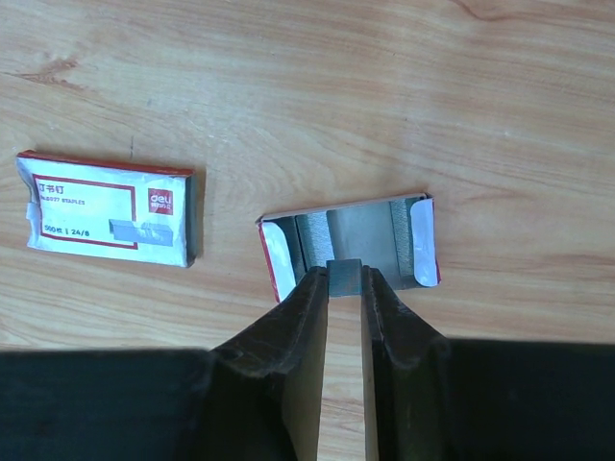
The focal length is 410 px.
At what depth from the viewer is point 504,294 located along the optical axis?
17.5 cm

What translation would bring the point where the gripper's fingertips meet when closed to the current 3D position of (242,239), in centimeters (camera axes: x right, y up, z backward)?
(-3.5, 1.3, -3.2)

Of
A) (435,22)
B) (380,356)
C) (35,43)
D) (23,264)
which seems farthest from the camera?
(23,264)

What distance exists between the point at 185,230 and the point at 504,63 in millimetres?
138

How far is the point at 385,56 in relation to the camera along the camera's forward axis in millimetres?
148

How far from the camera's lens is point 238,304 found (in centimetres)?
19.3

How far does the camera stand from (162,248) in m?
0.173

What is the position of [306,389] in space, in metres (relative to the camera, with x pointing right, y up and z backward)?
(0.000, -0.034, -0.089)

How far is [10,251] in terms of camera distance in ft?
0.647

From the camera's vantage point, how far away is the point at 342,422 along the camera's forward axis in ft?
0.691

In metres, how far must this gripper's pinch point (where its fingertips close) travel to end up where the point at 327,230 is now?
0.025

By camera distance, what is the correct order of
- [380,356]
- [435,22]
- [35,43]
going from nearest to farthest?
[380,356]
[435,22]
[35,43]

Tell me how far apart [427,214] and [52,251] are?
15.5 cm

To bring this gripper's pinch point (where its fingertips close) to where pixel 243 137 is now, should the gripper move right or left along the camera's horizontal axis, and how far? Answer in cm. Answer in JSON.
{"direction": "left", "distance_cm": 3.2}

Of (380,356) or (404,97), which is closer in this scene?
(380,356)

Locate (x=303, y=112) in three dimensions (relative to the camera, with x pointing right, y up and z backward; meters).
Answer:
(-0.001, 0.045, -0.159)

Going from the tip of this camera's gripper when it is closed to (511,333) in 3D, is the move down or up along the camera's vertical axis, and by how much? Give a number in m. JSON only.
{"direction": "down", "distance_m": 0.030}

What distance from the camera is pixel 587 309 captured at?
17.3cm

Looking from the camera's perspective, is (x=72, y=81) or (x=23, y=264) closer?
(x=72, y=81)

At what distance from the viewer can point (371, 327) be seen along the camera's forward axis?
88 mm

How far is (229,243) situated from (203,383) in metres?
0.146

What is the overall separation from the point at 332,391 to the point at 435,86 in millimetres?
148

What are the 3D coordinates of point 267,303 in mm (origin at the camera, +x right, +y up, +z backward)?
(-18, -33, -191)

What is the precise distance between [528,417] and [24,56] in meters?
0.200

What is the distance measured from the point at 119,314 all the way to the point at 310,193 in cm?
11.0

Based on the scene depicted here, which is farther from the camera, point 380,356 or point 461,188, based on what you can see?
point 461,188

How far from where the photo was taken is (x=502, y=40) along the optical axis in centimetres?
14.1
